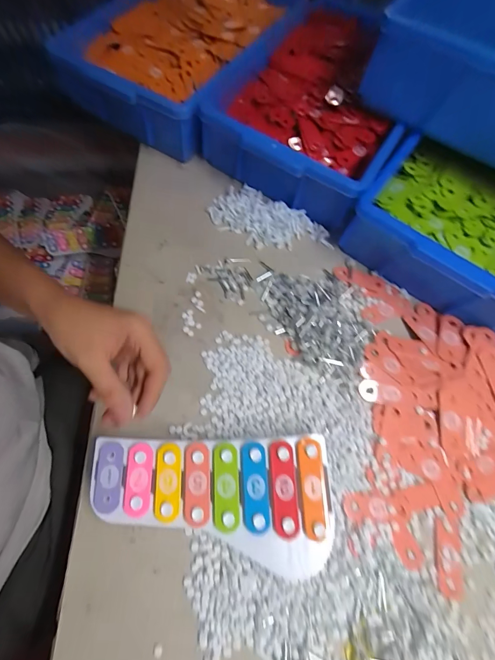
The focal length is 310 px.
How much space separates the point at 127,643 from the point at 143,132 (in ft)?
1.925

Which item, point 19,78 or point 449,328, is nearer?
point 449,328

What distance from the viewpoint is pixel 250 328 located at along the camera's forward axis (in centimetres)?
39.5

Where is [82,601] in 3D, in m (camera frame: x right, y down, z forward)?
(-0.152, 0.242, 0.289)

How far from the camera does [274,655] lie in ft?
0.987

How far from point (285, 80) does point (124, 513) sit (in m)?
0.567

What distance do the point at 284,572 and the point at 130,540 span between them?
5.76 inches

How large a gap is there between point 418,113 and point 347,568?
499 mm

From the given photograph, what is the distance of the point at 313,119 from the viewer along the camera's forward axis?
43.6 cm

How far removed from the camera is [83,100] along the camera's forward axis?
1.436 feet

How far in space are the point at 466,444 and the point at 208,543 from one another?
0.961 ft

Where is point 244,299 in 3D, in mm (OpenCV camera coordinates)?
(-7, -44, 407)

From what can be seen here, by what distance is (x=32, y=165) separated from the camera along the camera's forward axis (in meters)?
0.889

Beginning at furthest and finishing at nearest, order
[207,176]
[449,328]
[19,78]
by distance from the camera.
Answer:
[19,78], [207,176], [449,328]

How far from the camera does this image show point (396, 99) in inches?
14.73

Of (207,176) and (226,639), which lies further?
(207,176)

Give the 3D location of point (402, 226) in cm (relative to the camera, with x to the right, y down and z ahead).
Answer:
(16.8, -11.9, 35.6)

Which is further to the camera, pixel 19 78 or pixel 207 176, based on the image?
pixel 19 78

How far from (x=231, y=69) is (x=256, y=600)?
2.054 ft

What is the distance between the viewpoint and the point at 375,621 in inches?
12.59

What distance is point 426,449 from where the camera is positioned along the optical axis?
14.55 inches

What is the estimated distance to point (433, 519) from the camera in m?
0.357

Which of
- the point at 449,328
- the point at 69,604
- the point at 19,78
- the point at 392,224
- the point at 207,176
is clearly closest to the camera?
the point at 69,604
